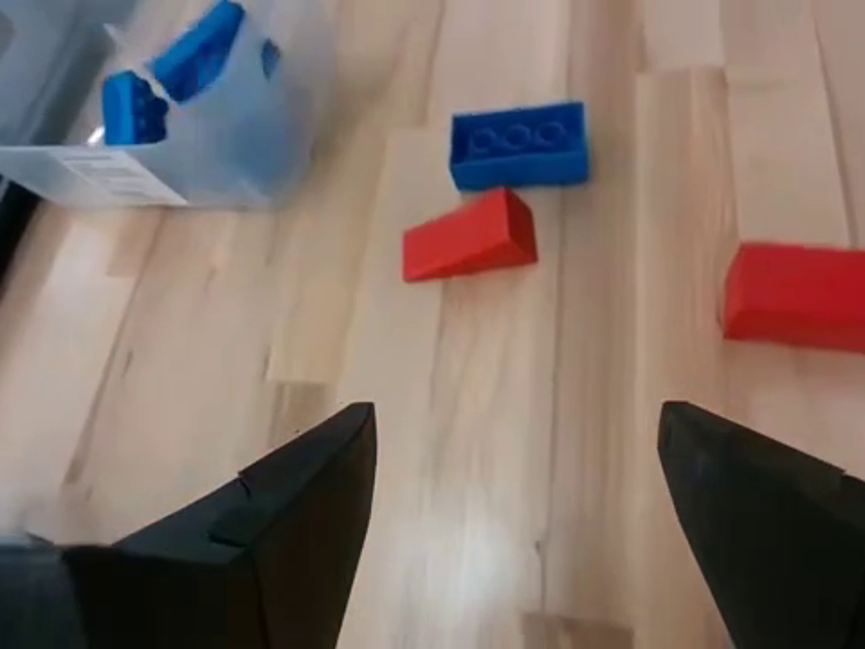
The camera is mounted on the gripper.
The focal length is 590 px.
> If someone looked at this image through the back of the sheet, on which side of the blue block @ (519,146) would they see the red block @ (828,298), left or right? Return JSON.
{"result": "left"}
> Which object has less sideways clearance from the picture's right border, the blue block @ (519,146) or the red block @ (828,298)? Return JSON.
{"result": "the red block"}
